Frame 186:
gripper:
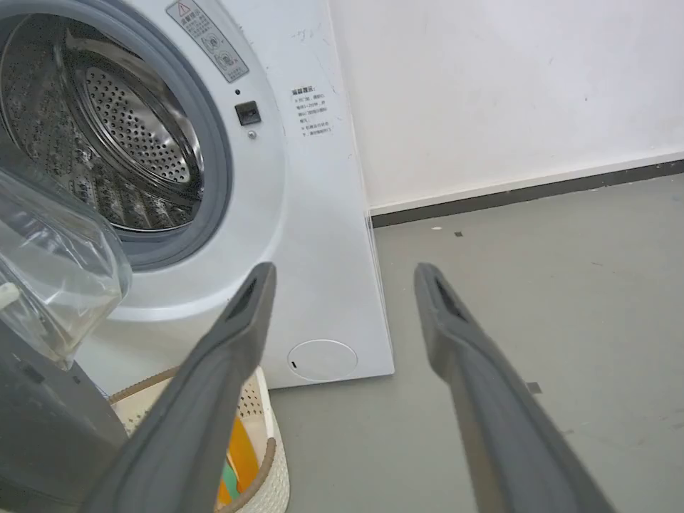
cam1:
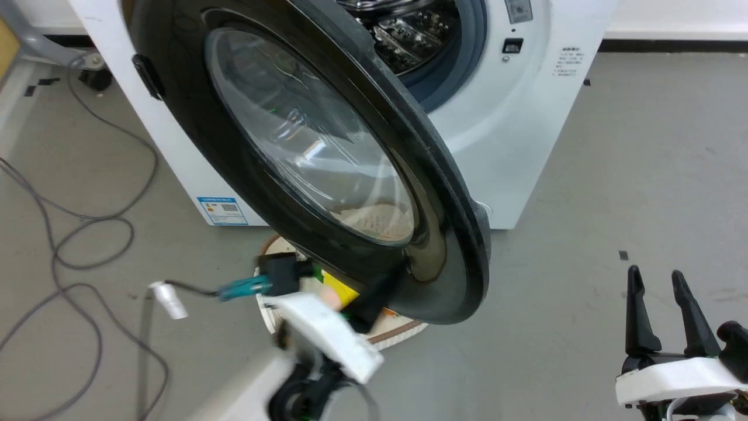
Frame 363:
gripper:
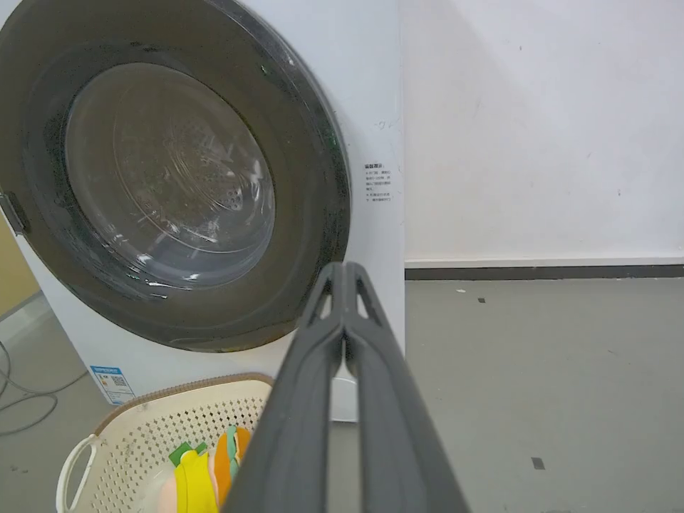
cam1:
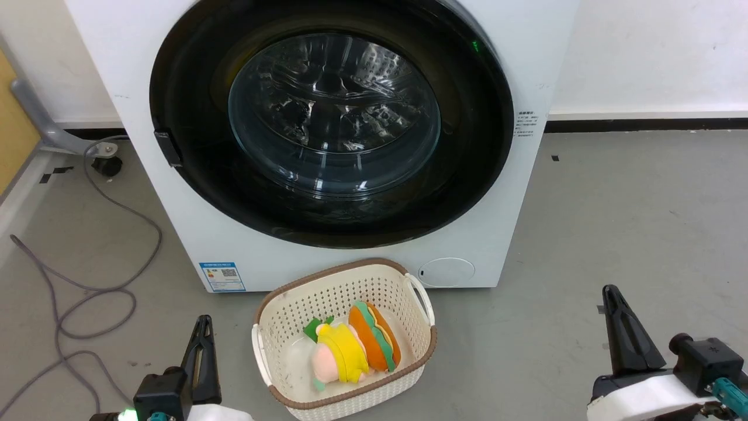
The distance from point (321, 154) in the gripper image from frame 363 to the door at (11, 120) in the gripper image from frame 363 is 40 centimetres.
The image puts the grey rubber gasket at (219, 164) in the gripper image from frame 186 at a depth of 39 centimetres.
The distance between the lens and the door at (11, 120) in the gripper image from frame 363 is 41 centimetres.
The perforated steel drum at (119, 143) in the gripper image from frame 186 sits 74 centimetres from the camera.
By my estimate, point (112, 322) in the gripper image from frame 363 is 59 centimetres from the camera.
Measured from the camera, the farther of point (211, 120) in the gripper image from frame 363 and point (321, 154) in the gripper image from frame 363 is point (211, 120) in the gripper image from frame 363.
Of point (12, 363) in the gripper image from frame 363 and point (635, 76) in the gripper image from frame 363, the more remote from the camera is point (12, 363) in the gripper image from frame 363.
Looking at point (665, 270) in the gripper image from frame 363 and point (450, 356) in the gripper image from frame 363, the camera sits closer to point (450, 356) in the gripper image from frame 363.
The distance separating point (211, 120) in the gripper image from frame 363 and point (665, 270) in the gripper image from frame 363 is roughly 121 centimetres.
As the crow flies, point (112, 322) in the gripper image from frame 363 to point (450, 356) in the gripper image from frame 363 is 69 centimetres.
